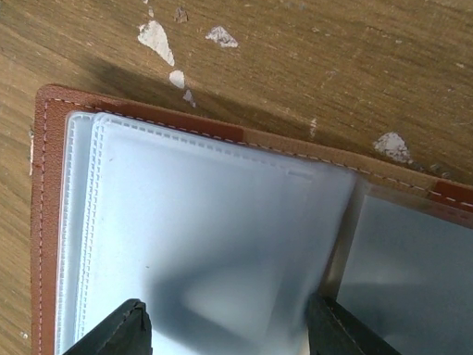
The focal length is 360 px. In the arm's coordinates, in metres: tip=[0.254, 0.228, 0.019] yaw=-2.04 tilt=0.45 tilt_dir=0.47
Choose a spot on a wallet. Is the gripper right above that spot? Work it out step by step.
Wallet: at (215, 221)
Going straight down, the gripper lands at: (234, 312)
Offset right in the image ≈ -0.004 m
Offset up in the image ≈ 0.026 m
Image right, in the arm's axes = (cos(yaw), sin(yaw)) = (cos(-2.04), sin(-2.04)) = (-0.452, -0.892)
Image up, in the arm's axes = (-sin(yaw), cos(yaw)) = (0.892, -0.452)
Move = offset right × image right + offset up × image up = -0.004 × (-0.452, -0.892) + 0.026 × (0.892, -0.452) = (0.025, -0.008) m
Goal = tip + move = (0.254, 0.228) + (0.025, -0.008) = (0.279, 0.220) m
Distance to move = √(0.025² + (-0.008)²) = 0.026 m
Lined up (within 0.02 m)? 0.026 ≥ 0.02, so no
